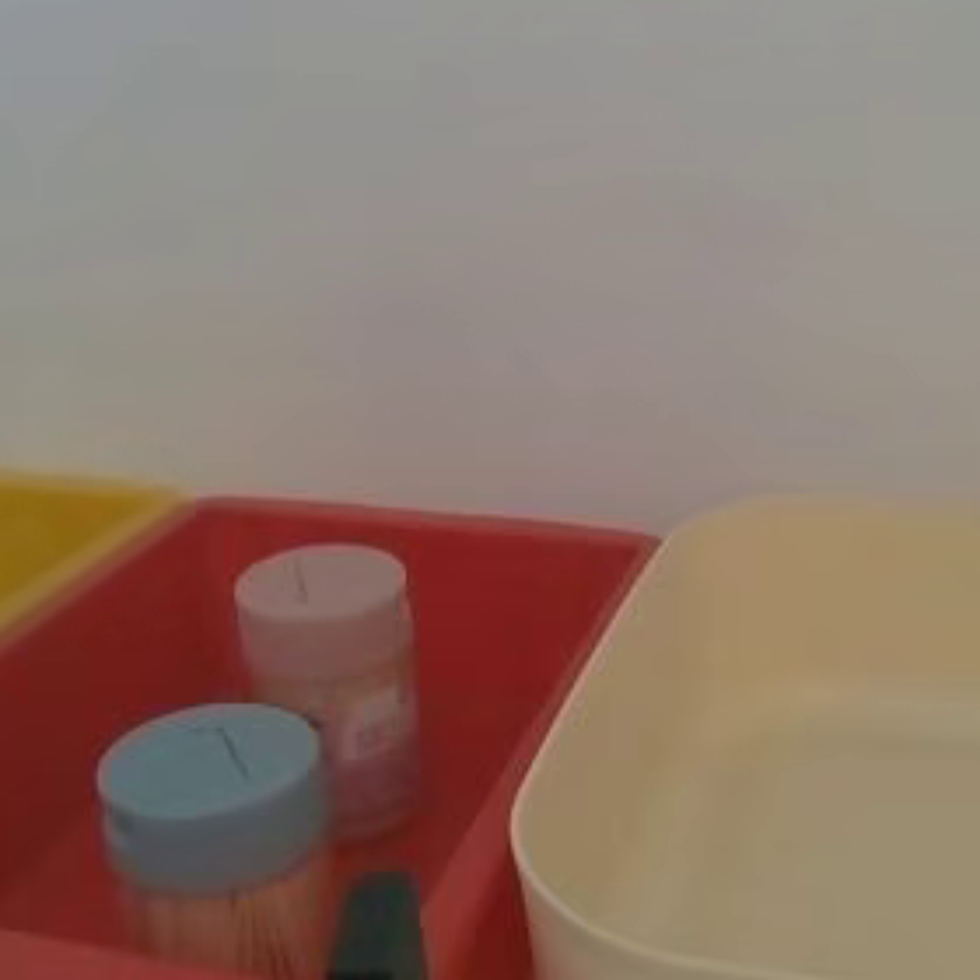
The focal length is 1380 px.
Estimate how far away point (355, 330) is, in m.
0.529
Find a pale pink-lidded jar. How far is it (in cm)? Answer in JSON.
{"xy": [320, 607], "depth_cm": 38.2}
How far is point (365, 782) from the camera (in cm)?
40.0
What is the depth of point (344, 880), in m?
0.399
